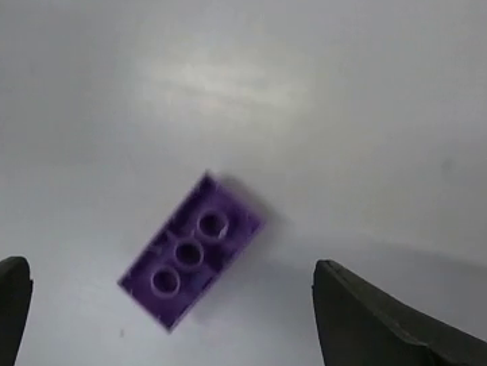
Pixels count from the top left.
In the gripper's forward direction, the gap from the tips to the purple lego measures 5.2 centimeters.
The off-center distance of the purple lego from the gripper centerline is 1.5 centimeters right.
